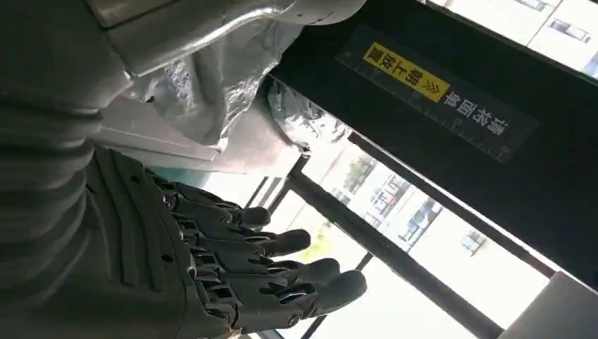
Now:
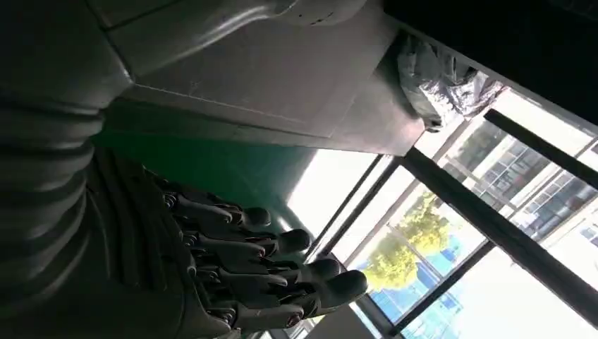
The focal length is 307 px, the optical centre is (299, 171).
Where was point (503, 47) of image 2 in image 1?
[328, 95]
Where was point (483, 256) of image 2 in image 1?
[368, 268]
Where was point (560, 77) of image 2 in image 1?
[359, 116]
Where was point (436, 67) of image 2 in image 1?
[297, 104]
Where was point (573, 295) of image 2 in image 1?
[433, 291]
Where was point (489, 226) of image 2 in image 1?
[367, 240]
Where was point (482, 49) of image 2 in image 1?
[316, 95]
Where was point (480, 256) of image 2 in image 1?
[366, 268]
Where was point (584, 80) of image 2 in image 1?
[371, 119]
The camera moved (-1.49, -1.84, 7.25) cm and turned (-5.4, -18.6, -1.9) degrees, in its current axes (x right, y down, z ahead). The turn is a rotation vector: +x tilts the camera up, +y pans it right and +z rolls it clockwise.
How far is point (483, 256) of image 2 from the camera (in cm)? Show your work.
Same point in image 1: (368, 268)
Lens distortion: small
Without the rotation = (368, 268) rotated by (5.4, 18.6, 1.9) degrees = (478, 252)
Shift in x = 478 − 483 = -5 px, too small to triangulate
Depth ≈ 253.7 cm
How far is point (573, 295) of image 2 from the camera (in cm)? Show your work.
Same point in image 1: (433, 291)
Lens distortion: small
Without the rotation = (433, 291) rotated by (5.4, 18.6, 1.9) degrees = (564, 288)
Shift in x = 564 − 573 = -9 px, too small to triangulate
Depth ≈ 217.3 cm
